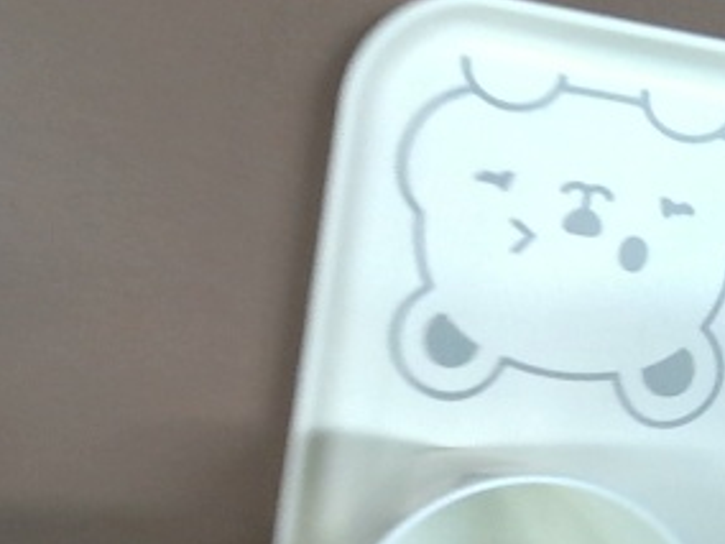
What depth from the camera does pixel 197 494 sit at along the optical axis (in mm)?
258

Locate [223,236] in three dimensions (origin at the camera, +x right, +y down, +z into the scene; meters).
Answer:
(-0.036, -0.009, 0.259)

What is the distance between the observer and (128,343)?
0.256m

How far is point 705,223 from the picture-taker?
26.9 cm

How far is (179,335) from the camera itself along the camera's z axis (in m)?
0.258

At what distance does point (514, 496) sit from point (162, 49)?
0.148m

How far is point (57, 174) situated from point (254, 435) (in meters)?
0.084

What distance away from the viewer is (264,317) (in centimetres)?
26.0

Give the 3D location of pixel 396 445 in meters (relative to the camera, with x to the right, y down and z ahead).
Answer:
(0.009, 0.046, 0.259)

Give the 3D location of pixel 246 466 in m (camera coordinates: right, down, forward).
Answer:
(-0.031, 0.051, 0.260)

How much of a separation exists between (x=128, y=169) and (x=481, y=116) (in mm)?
92

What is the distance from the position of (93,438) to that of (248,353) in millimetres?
46

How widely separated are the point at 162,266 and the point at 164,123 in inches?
1.44

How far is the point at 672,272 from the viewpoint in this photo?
268mm

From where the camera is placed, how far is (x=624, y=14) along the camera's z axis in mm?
271

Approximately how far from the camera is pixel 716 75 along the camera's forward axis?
26.8 cm

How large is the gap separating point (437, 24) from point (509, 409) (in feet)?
0.335

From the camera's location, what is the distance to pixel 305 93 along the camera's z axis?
26.1 cm
